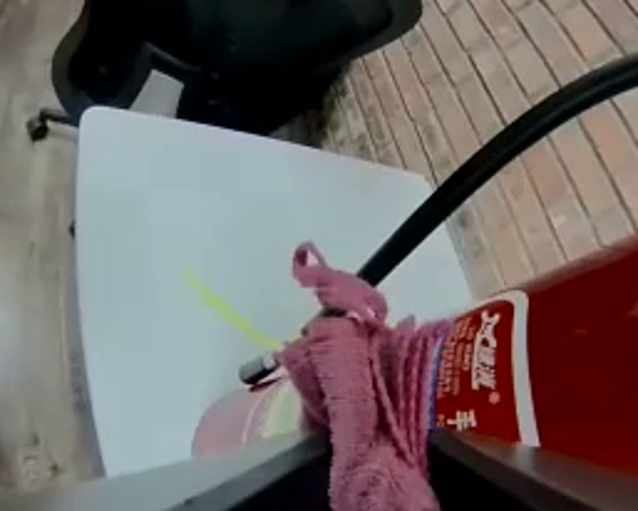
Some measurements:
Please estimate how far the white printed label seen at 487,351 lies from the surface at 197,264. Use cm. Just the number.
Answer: 33.0
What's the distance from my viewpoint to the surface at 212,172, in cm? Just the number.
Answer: 43.6
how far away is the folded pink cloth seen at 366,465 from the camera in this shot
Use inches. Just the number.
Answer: 3.4
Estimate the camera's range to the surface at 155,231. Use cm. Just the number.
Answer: 37.2
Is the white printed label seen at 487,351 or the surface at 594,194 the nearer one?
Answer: white printed label seen at 487,351
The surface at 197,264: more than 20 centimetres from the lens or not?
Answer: Yes
